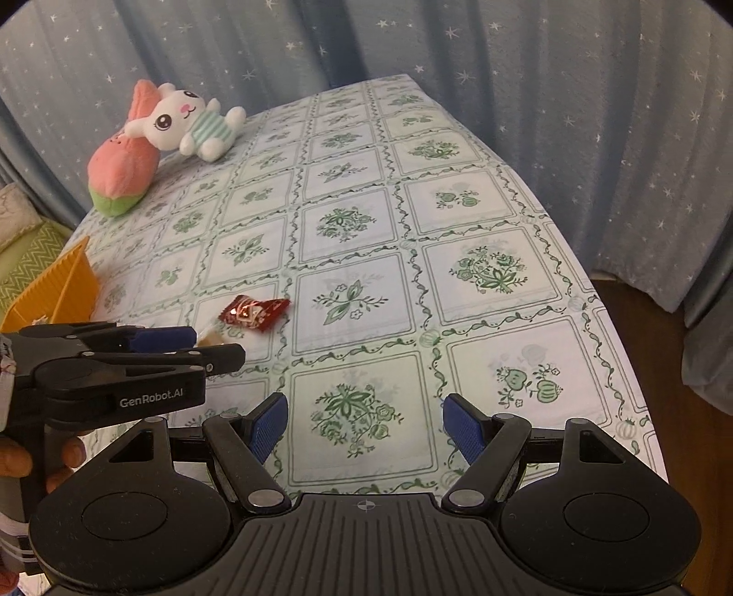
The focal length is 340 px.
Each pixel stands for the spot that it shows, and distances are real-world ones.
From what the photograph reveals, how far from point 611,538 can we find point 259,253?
0.316m

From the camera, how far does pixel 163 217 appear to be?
41.5cm

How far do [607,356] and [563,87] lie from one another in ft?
2.123

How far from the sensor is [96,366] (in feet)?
0.402

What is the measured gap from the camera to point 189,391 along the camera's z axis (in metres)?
0.149

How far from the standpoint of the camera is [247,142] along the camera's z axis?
0.492 m

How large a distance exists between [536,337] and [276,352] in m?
0.172

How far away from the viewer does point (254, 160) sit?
430 mm

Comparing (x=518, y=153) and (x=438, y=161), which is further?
(x=518, y=153)

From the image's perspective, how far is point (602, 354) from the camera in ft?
0.556

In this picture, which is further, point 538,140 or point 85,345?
point 538,140

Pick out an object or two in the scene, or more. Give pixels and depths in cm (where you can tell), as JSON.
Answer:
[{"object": "orange basket", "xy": [64, 289]}, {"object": "red packet", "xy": [253, 313], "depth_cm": 24.3}, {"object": "clear candy", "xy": [213, 333]}]

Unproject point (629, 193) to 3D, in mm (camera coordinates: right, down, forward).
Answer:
(743, -349, 706)

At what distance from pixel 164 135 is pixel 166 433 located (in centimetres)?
53.3

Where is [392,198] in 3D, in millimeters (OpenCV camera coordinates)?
(25, -109, 301)

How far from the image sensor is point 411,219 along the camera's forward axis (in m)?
0.278

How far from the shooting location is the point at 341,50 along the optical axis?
1.816 feet
